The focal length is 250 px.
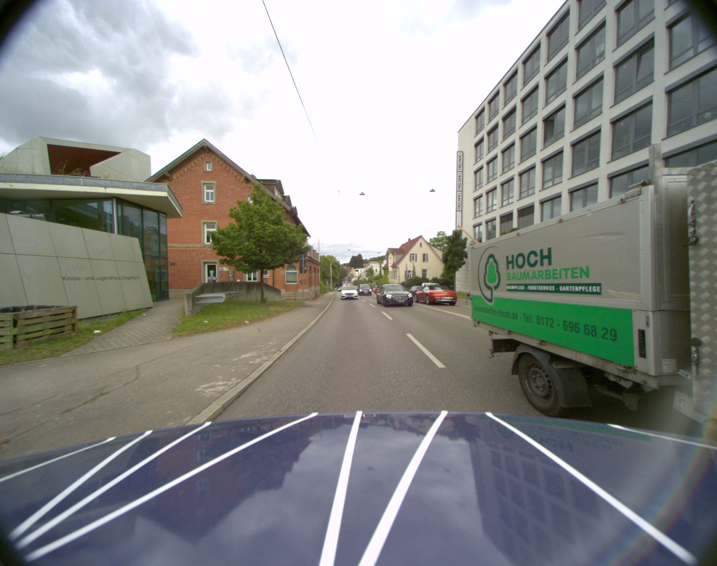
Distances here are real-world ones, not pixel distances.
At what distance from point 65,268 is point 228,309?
6.15 m

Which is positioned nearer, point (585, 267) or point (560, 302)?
point (585, 267)

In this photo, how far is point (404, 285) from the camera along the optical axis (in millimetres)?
52621

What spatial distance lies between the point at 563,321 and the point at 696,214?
1168 millimetres

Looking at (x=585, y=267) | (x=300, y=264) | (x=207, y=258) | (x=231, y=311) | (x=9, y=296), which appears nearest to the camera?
(x=585, y=267)

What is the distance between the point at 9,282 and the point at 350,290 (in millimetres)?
21658

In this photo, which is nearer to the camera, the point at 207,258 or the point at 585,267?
the point at 585,267

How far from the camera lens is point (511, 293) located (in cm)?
295

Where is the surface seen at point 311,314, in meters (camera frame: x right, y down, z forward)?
(-2.66, 1.54, 13.67)

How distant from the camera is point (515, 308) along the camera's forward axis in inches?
115

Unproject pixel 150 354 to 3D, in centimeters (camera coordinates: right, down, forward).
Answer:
(-498, 164, 598)

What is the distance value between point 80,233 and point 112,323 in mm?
3364

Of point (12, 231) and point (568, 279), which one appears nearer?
point (568, 279)

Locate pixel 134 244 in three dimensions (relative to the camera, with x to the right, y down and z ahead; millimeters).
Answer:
(-9749, -1780, 10887)

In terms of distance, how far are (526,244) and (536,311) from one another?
0.71m

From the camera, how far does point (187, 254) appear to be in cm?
2100

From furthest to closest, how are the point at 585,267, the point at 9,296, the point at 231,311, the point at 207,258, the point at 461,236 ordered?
1. the point at 461,236
2. the point at 207,258
3. the point at 231,311
4. the point at 9,296
5. the point at 585,267

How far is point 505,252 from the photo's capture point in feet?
10.2

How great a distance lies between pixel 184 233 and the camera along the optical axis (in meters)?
20.9

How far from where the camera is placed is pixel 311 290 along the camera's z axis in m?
24.5

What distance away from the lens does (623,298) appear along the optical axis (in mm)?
1859

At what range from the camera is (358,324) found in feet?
33.3

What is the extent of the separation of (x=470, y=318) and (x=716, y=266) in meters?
2.80
